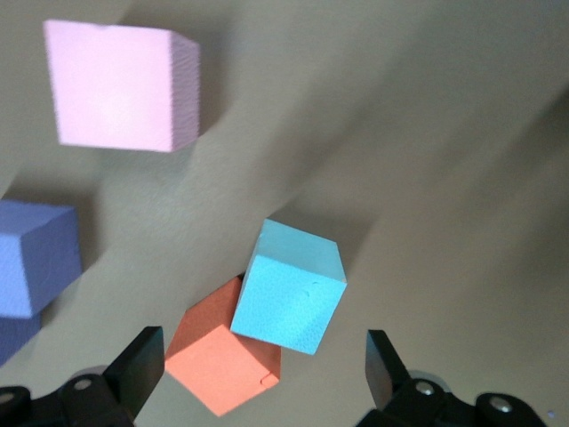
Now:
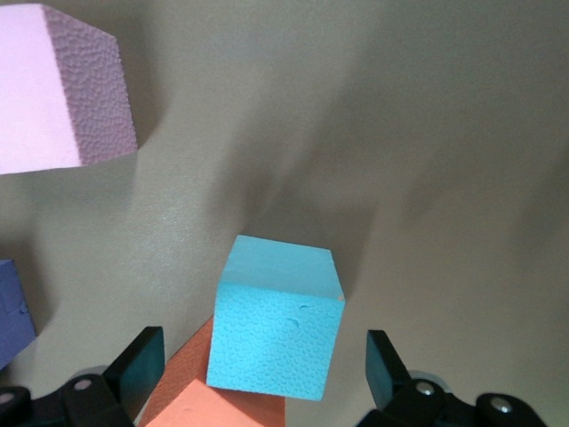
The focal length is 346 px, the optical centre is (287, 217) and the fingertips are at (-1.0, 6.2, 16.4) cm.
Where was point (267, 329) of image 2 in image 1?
[285, 296]
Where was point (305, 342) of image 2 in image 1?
[311, 309]
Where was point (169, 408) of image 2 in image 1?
[196, 344]
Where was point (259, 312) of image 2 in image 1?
[281, 282]
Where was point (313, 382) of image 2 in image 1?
[310, 340]
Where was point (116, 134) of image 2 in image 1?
[190, 125]
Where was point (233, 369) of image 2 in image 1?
[253, 321]
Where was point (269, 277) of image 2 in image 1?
[292, 257]
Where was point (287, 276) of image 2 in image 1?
[305, 258]
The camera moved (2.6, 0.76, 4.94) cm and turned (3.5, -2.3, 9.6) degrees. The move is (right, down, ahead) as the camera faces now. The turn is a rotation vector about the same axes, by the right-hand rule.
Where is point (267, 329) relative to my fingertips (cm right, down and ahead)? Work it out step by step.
Match in image 1: (285, 296)
Lens distortion: small
Without the rotation = (285, 296) rotated by (-3.5, 2.3, -9.6) degrees = (314, 317)
Shift in x = 314 - 267 = 47 px
Pixels from centre = 314 - 287 = 27 px
Depth = (focal length · move right - pixels from centre · move ahead) / shift = (346 · 2.6 - 27 · 4.94) / 47 = (899.6 - 133.38) / 47 = 766.22 / 47 = 16.3 cm
Right of the camera = (x - centre x) · depth / focal length = (267 - 287) · 16.3 / 346 = -0.9 cm
Down from the camera = (y - centre y) · depth / focal length = (329 - 217) · 16.3 / 346 = 5.3 cm
From the fingertips = (right, down, depth) - fingertips = (-0.9, 5.3, 16.3) - (-1.0, 6.2, 16.4) = (0.1, -0.9, -0.1) cm
Between the fingers? yes
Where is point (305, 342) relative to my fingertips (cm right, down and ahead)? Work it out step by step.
Match in image 1: (311, 309)
Lens distortion: small
Without the rotation = (311, 309) rotated by (-3.5, 2.3, -9.6) degrees = (343, 326)
Shift in x = 343 - 305 = 38 px
Pixels from centre = 343 - 287 = 56 px
Depth = (focal length · move right - pixels from centre · move ahead) / shift = (346 · 2.6 - 56 · 4.94) / 38 = (899.6 - 276.64) / 38 = 622.96 / 38 = 16.4 cm
Right of the camera = (x - centre x) · depth / focal length = (305 - 287) · 16.4 / 346 = 0.9 cm
Down from the camera = (y - centre y) · depth / focal length = (342 - 217) · 16.4 / 346 = 5.9 cm
From the fingertips = (right, down, depth) - fingertips = (0.9, 5.9, 16.4) - (-1.0, 6.2, 16.4) = (1.9, -0.3, 0.0) cm
Between the fingers? yes
